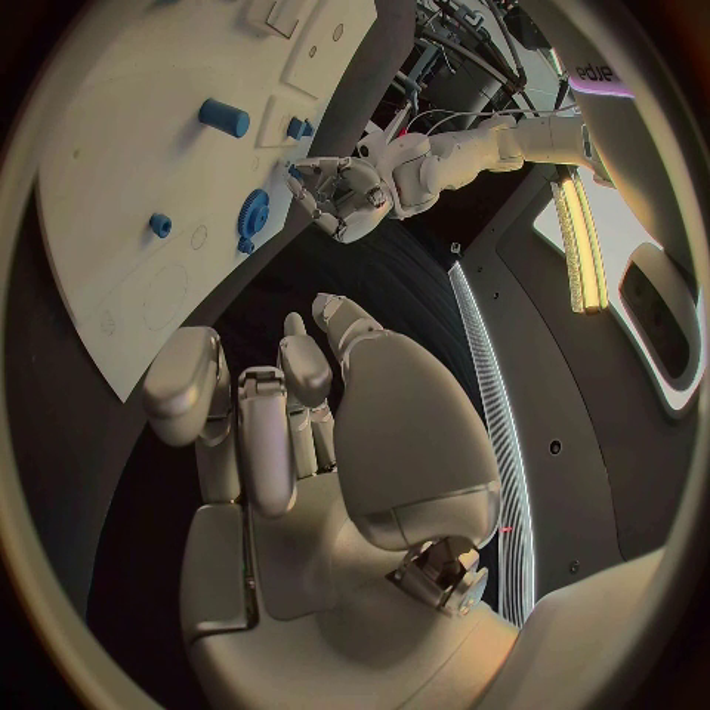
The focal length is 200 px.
[request] How far from the camera would you say point (469, 244) is? No need to be exact.
[reply] Point (469, 244) is at a depth of 2.6 m.
[request] Determine whether point (376, 249) or point (434, 244) is closer to the camera.
[reply] Looking at point (376, 249) and point (434, 244), the camera sits closer to point (376, 249).
[request] Quick one: depth of point (509, 302)? No need to be exact.
[reply] Point (509, 302) lies at roughly 1.7 m from the camera.
[request] Can you tell how far point (406, 327) is from the camera? No need to be exact.
[reply] Along the camera's viewing axis, point (406, 327) is 1.3 m out.
[request] Relative to the camera, is point (181, 312) farther off than point (496, 293)? Write 1 for yes and 0 for no.
[reply] 0
